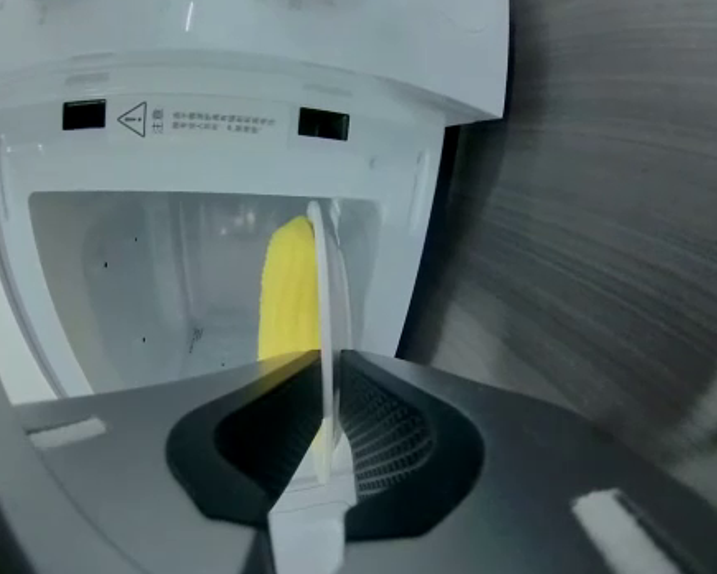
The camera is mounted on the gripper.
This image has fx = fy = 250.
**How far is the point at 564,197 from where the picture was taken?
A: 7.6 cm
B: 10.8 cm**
A

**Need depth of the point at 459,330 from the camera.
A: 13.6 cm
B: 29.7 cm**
A

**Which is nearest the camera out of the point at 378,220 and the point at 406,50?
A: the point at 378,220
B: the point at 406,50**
B

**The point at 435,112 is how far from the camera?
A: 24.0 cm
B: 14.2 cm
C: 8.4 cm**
C

